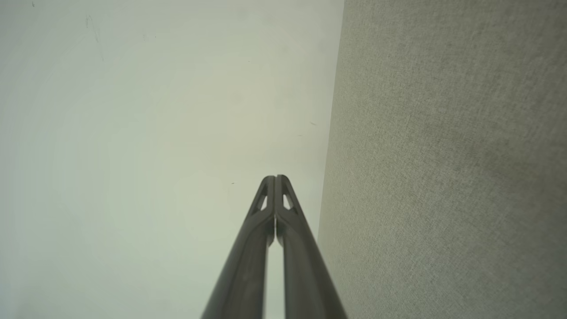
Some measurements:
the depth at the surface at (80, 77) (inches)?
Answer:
Approx. 16 in
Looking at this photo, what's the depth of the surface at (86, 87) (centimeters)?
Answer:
Approx. 42 cm
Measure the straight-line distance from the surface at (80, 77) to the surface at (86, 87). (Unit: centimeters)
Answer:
Approx. 2 cm
